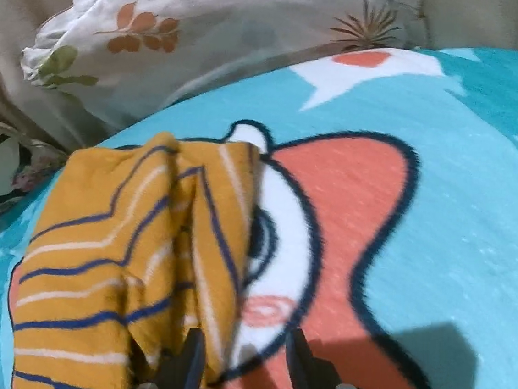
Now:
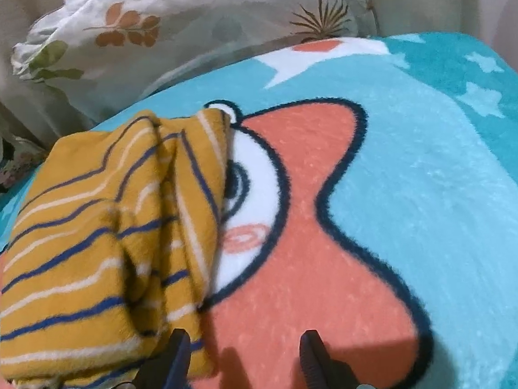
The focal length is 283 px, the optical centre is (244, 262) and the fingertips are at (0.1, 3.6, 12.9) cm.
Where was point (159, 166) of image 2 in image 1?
[173, 219]
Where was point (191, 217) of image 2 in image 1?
[208, 286]
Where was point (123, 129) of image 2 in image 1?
[138, 159]
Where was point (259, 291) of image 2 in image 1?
[277, 374]
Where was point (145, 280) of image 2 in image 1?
[154, 367]
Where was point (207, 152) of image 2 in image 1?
[229, 203]
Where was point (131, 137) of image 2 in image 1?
[143, 178]
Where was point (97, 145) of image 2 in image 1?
[112, 173]
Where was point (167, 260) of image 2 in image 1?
[179, 338]
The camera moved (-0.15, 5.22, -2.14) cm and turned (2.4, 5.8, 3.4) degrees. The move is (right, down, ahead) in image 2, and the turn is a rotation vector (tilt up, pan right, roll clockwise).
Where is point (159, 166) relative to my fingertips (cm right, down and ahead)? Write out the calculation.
In image 1: (173, 219)
Lens distortion: too large to triangulate
Depth by eye: about 19.1 cm
Right of the camera: about -6.2 cm
Down from the camera: about -7.0 cm
From the fingertips = (right, down, depth) - fingertips = (-6.2, -7.0, 19.1) - (0.1, 3.6, 12.9) = (-6.3, -10.6, 6.2) cm
Between the fingers? no
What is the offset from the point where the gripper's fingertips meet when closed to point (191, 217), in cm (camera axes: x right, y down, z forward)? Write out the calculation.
In image 1: (208, 286)
Lens distortion: small
Without the rotation = (208, 286) rotated by (-2.4, -5.8, -3.4) degrees = (180, 302)
Disparity in y = 302 - 217 = 85 px
Pixels from centre = 302 - 262 = 40 px
Depth = (focal length * move down - pixels from centre * move ahead) / disparity = (283 * 5.22 - 40 * (-2.14)) / 85 = (1477.26 - (-85.6)) / 85 = 1562.86 / 85 = 18.4 cm
Right of the camera = (x - centre x) * depth / focal length = (191 - 244) * 18.4 / 283 = -3.4 cm
Down from the camera = (y - centre y) * depth / focal length = (217 - 262) * 18.4 / 283 = -2.9 cm
From the fingertips = (right, down, depth) - fingertips = (-3.4, -2.9, 18.4) - (0.1, 3.6, 12.9) = (-3.5, -6.5, 5.5) cm
Between the fingers? no
